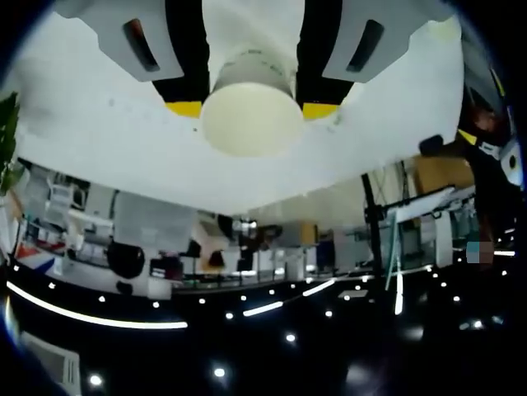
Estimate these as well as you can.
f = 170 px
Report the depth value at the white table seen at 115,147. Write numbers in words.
Thirty-six centimetres.

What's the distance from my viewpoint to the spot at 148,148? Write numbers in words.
Thirty-nine centimetres.

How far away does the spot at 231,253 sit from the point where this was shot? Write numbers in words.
Four hundred eighty-nine centimetres.

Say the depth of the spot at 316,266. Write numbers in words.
Five hundred thirty-seven centimetres.

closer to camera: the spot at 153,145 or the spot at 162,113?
The spot at 162,113.

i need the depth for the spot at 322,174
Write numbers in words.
Fifty-four centimetres.

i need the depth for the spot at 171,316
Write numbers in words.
Three hundred twenty-seven centimetres.

